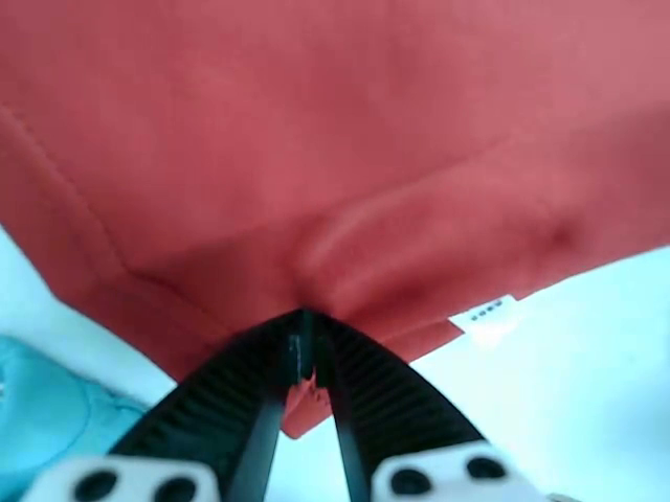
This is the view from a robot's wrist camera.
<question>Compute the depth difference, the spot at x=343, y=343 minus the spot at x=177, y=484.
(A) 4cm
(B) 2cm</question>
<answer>A</answer>
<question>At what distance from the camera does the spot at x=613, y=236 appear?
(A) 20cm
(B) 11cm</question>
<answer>B</answer>
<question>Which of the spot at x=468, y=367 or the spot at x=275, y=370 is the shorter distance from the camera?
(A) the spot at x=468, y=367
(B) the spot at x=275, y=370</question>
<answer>B</answer>
